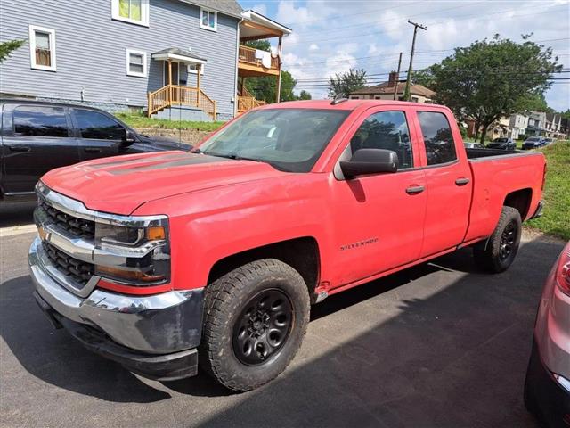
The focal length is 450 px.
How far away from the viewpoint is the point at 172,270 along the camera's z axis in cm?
239

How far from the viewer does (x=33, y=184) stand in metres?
6.65

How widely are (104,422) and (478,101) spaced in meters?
53.6

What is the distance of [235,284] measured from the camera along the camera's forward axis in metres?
2.66

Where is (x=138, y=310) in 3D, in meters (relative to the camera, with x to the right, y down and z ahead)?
(-0.76, 0.50, 2.34)

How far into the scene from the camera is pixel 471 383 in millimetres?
3139

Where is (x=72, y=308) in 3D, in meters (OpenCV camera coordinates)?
(-1.20, 0.53, 2.54)

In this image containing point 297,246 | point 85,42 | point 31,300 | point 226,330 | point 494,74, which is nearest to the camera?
point 226,330

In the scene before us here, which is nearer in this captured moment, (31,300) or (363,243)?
(363,243)

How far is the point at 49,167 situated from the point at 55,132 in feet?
1.84

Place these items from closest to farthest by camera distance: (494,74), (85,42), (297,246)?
(297,246) → (85,42) → (494,74)

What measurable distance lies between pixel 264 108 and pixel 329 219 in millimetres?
1689

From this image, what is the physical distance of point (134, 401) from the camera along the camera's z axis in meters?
2.79

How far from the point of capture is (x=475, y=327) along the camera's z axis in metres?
4.01

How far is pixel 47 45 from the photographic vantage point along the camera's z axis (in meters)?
18.5

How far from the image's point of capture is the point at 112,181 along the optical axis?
109 inches

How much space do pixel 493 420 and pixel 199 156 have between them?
284 cm

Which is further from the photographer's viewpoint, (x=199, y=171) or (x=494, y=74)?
(x=494, y=74)

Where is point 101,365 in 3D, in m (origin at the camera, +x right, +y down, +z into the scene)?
(-1.30, 1.06, 3.17)

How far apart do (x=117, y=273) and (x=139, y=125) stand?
15.1 meters

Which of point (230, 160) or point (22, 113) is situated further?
point (22, 113)

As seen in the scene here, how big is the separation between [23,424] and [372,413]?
2027 millimetres

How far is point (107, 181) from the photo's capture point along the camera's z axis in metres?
2.78
